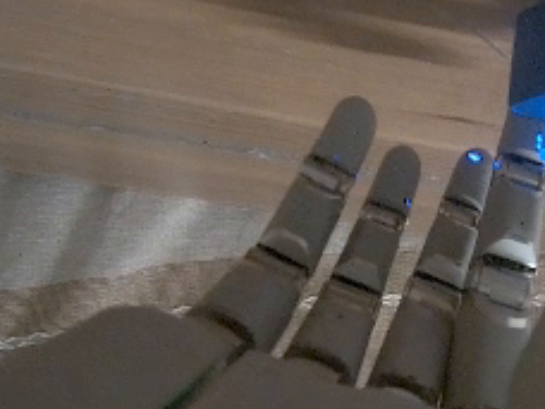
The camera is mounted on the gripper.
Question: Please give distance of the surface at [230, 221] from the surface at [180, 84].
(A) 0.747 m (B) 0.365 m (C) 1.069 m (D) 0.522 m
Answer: B

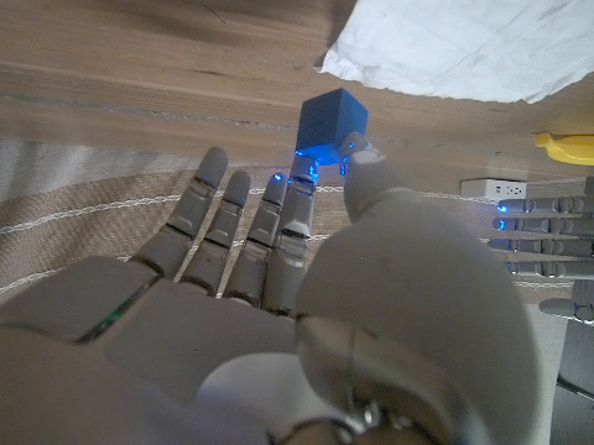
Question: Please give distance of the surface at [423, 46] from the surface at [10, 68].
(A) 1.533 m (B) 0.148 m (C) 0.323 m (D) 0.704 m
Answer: C

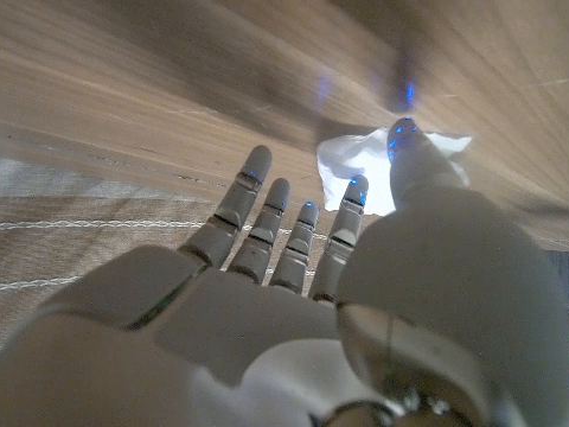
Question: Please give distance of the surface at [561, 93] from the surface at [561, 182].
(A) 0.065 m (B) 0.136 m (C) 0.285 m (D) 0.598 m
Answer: B

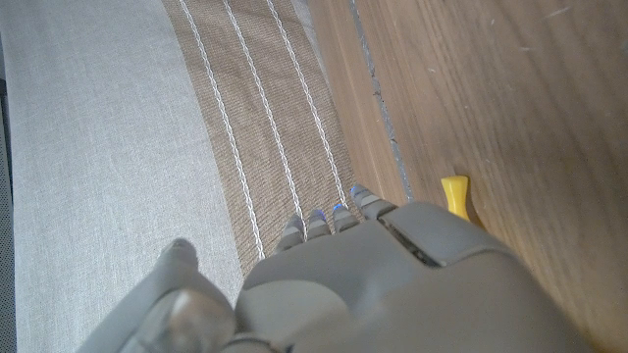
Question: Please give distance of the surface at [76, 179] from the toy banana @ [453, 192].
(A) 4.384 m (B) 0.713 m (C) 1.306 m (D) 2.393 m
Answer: B

